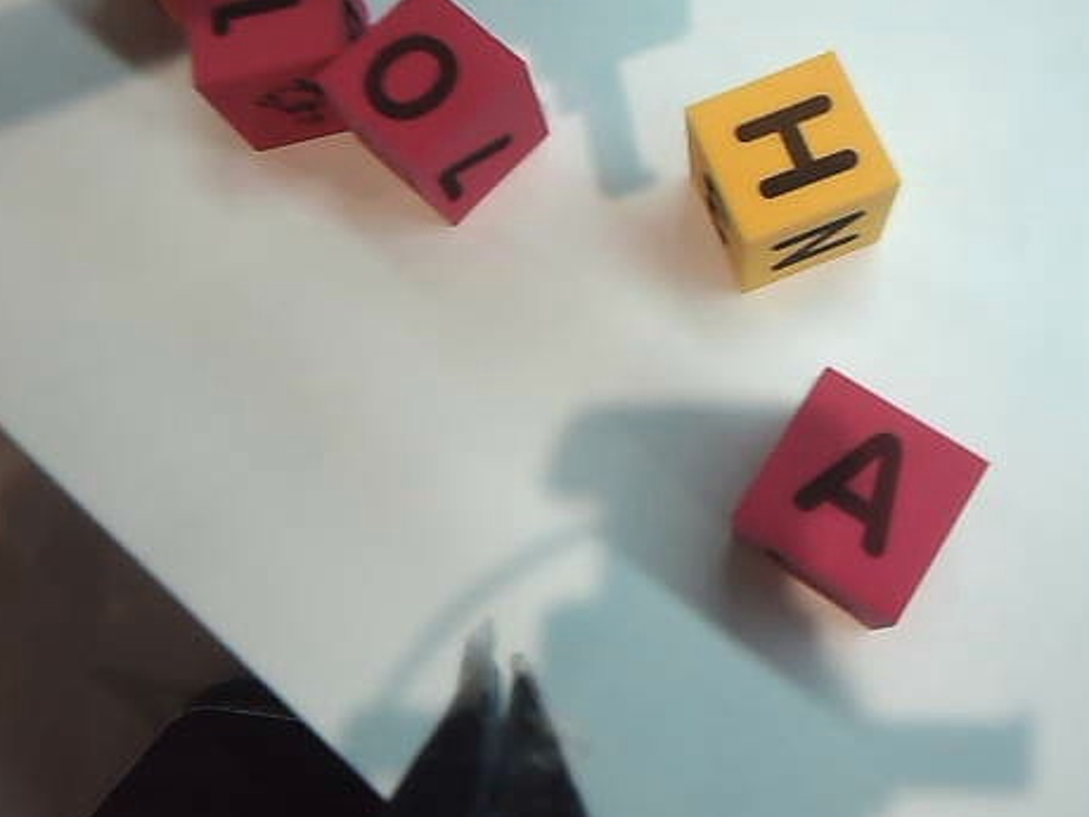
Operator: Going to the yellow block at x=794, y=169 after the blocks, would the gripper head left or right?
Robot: right
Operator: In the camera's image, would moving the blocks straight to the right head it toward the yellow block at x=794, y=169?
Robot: yes
